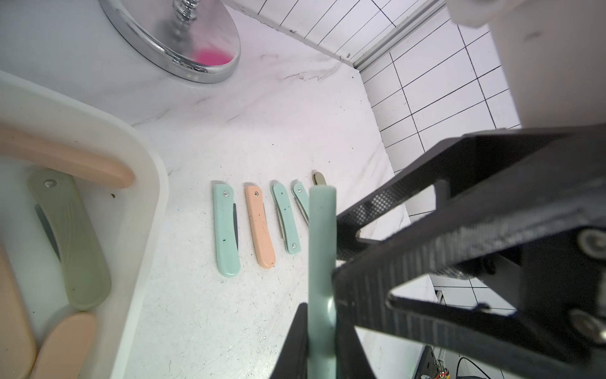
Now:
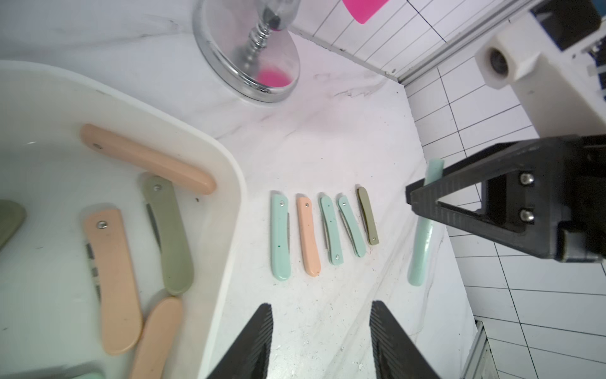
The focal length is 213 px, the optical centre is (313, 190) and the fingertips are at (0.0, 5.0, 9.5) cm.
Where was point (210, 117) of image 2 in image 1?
[127, 98]
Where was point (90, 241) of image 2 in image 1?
out of view
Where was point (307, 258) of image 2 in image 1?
[259, 250]
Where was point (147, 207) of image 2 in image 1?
[36, 209]
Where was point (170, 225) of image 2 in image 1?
[72, 228]
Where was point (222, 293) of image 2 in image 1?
[134, 310]
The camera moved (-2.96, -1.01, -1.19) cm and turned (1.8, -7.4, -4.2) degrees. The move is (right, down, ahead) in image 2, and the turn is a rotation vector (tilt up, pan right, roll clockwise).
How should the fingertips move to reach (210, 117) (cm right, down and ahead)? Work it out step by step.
In image 1: (127, 98)
Lens distortion: small
Corrected for the turn = (127, 98) rotated by (-1.8, 7.4, 4.2) degrees = (179, 103)
Parallax in x = 179 − 210 = -31 px
Pixels from centre = 179 − 313 = -134 px
Depth = (focal length × move right − pixels from centre × move ahead) / parallax = (213 × (-2.96) − (-134) × (-1.19)) / (-31) = (-630.48 − 159.46) / (-31) = -789.94 / (-31) = 25.5 cm
Right of the camera ≈ -12.3 cm
Down from the camera ≈ -8.2 cm
From the fingertips = (right, down, depth) − fingertips = (-12.3, -8.2, 25.5) − (0.0, 5.0, 9.5) = (-12.3, -13.2, 16.0) cm
Between the fingers? no
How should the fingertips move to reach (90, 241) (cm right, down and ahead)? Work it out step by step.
In image 1: out of view, so can't triangulate
Depth by eye ≈ 15.4 cm
Right of the camera ≈ -16.2 cm
Down from the camera ≈ 3.5 cm
From the fingertips = (right, down, depth) − fingertips = (-16.2, 3.5, 15.4) − (0.0, 5.0, 9.5) = (-16.2, -1.5, 5.9) cm
Between the fingers? no
